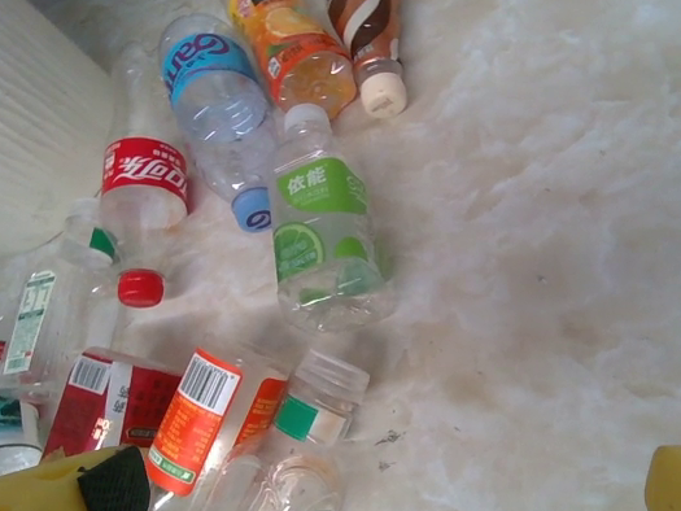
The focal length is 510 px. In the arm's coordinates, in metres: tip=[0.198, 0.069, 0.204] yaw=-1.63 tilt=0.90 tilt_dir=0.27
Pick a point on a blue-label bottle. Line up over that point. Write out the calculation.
Blue-label bottle: at (212, 92)
Spot straight below the gripper: (537, 479)
Gap right in the image ≈ -0.192 m
Gap up in the image ≈ 0.262 m
Image right, in the arm's axes = (cos(yaw), sin(yaw)) = (cos(-1.63), sin(-1.63)) = (-0.059, -0.998)
Image up, in the arm's axes = (-sin(yaw), cos(yaw)) = (0.998, -0.059)
Move = gap right × image right + gap up × image up = -0.192 × (-0.059, -0.998) + 0.262 × (0.998, -0.059) = (0.273, 0.176) m
Goal = tip + move = (0.198, 0.069) + (0.273, 0.176) = (0.471, 0.245) m
Distance to move = √(0.273² + 0.176²) = 0.325 m
Lined up before moving (within 0.02 m)? 0.325 ≥ 0.02, so no
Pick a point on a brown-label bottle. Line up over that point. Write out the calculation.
Brown-label bottle: at (361, 14)
Spot straight below the gripper: (537, 479)
Gap right in the image ≈ -0.081 m
Gap up in the image ≈ 0.309 m
Image right, in the arm's axes = (cos(yaw), sin(yaw)) = (cos(-1.63), sin(-1.63)) = (-0.059, -0.998)
Image up, in the arm's axes = (-sin(yaw), cos(yaw)) = (0.998, -0.059)
Move = gap right × image right + gap up × image up = -0.081 × (-0.059, -0.998) + 0.309 × (0.998, -0.059) = (0.313, 0.063) m
Goal = tip + move = (0.198, 0.069) + (0.313, 0.063) = (0.511, 0.132) m
Distance to move = √(0.313² + 0.063²) = 0.319 m
Lined up before moving (within 0.02 m)? 0.319 ≥ 0.02, so no
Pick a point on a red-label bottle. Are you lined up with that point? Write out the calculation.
Red-label bottle: at (144, 177)
Spot straight below the gripper: (537, 479)
Gap right in the image ≈ -0.255 m
Gap up in the image ≈ 0.211 m
Image right, in the arm's axes = (cos(yaw), sin(yaw)) = (cos(-1.63), sin(-1.63)) = (-0.059, -0.998)
Image up, in the arm's axes = (-sin(yaw), cos(yaw)) = (0.998, -0.059)
Move = gap right × image right + gap up × image up = -0.255 × (-0.059, -0.998) + 0.211 × (0.998, -0.059) = (0.226, 0.242) m
Goal = tip + move = (0.198, 0.069) + (0.226, 0.242) = (0.424, 0.311) m
Distance to move = √(0.226² + 0.242²) = 0.331 m
Lined up (within 0.02 m)? 0.331 ≥ 0.02, so no
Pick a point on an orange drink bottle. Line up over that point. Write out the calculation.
Orange drink bottle: at (289, 34)
Spot straight below the gripper: (537, 479)
Gap right in the image ≈ -0.130 m
Gap up in the image ≈ 0.294 m
Image right, in the arm's axes = (cos(yaw), sin(yaw)) = (cos(-1.63), sin(-1.63)) = (-0.059, -0.998)
Image up, in the arm's axes = (-sin(yaw), cos(yaw)) = (0.998, -0.059)
Move = gap right × image right + gap up × image up = -0.130 × (-0.059, -0.998) + 0.294 × (0.998, -0.059) = (0.301, 0.112) m
Goal = tip + move = (0.198, 0.069) + (0.301, 0.112) = (0.499, 0.181) m
Distance to move = √(0.301² + 0.112²) = 0.321 m
Lined up before moving (within 0.02 m)? 0.321 ≥ 0.02, so no
